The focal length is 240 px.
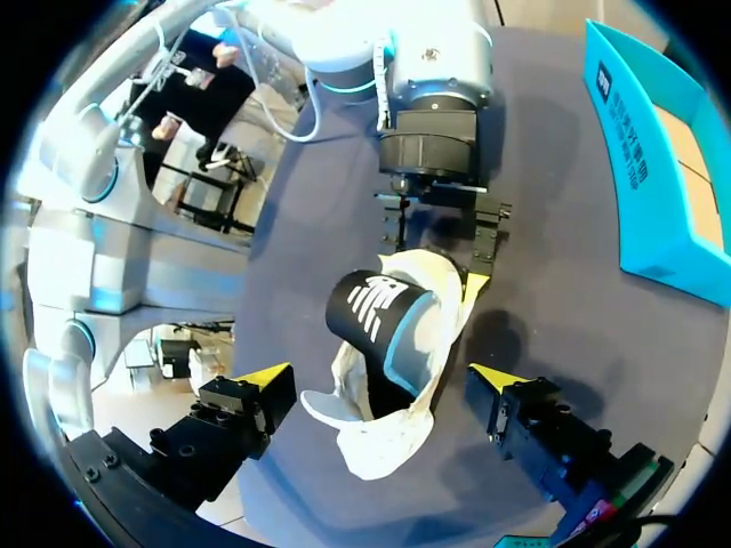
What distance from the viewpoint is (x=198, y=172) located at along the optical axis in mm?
1765

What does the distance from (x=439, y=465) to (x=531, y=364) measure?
176mm

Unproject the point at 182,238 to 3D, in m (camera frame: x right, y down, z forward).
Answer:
(-0.628, -0.135, 0.556)

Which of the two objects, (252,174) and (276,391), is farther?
(252,174)

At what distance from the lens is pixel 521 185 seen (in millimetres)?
245

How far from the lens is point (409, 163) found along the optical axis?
136 mm

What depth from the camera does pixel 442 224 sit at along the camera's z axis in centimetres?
28.7

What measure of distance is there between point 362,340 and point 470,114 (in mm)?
188

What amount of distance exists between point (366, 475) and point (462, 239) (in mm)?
313

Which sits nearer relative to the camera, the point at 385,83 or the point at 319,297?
the point at 385,83

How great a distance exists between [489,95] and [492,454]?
1.257 ft

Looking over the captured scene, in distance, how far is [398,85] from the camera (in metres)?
0.162

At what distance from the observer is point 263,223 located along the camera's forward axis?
46.3 centimetres

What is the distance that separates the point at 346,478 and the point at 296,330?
271mm

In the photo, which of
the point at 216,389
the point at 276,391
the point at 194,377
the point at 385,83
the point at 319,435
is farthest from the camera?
the point at 194,377

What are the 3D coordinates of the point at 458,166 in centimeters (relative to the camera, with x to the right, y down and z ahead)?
(4.9, -7.4, 13.6)

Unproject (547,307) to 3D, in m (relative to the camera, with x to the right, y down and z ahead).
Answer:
(0.182, 0.030, 0.218)

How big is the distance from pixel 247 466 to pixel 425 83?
809mm

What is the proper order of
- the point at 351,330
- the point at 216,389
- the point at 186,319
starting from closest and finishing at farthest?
the point at 216,389, the point at 351,330, the point at 186,319

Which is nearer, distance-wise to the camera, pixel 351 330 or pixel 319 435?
pixel 351 330

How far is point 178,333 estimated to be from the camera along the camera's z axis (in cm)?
196.6

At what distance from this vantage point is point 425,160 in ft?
0.436

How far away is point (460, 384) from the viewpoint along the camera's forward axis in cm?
25.0
